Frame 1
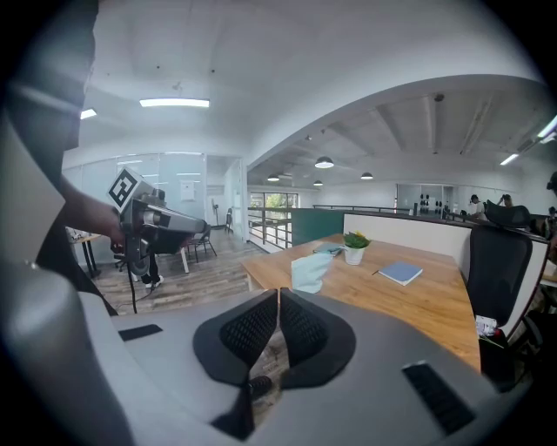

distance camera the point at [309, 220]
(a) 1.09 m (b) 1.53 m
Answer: b
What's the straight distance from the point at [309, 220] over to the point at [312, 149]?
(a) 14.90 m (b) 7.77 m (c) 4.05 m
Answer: c
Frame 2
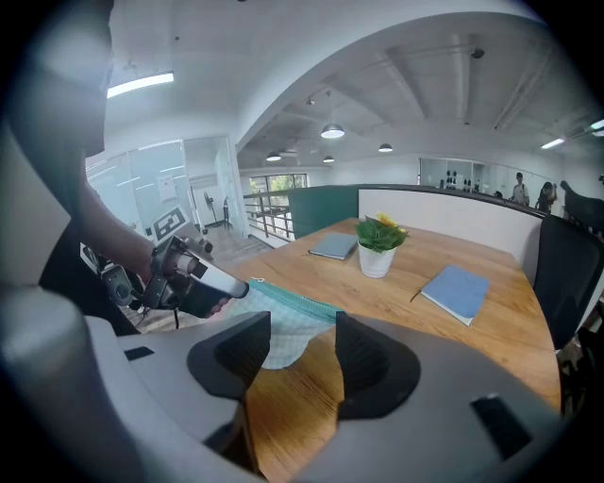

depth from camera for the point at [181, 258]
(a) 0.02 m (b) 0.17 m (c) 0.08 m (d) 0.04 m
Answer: b
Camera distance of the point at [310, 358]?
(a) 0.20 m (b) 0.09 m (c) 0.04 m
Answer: a
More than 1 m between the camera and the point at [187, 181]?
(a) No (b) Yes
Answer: b
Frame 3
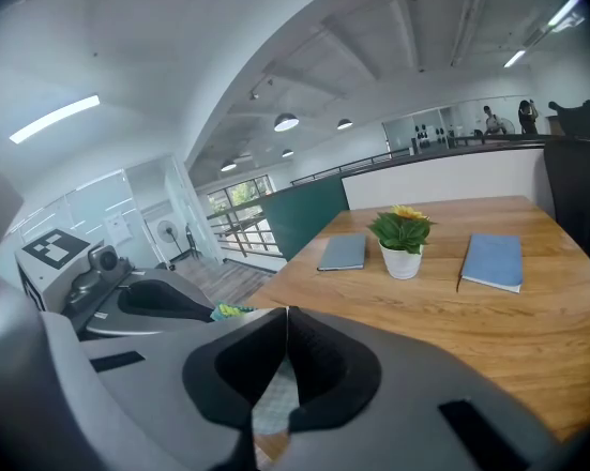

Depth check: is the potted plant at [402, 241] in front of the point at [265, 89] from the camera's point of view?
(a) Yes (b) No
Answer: a
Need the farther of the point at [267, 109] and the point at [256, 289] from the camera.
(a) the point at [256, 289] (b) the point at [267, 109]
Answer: b
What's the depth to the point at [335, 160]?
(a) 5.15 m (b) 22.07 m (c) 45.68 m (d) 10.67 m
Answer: a
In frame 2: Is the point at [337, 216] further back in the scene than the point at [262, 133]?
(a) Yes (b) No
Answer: b
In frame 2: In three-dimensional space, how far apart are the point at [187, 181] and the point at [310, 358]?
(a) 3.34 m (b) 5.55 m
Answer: a
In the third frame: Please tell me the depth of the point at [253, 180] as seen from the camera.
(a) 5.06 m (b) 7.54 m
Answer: a
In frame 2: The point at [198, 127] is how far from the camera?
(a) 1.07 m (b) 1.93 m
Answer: b
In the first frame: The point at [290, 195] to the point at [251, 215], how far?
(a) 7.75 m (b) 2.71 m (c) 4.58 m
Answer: b
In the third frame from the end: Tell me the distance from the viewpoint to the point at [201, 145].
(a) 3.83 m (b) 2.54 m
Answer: b
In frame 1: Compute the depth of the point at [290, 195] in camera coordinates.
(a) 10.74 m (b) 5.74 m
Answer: b
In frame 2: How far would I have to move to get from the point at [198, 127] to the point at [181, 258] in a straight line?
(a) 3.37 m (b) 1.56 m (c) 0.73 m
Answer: a
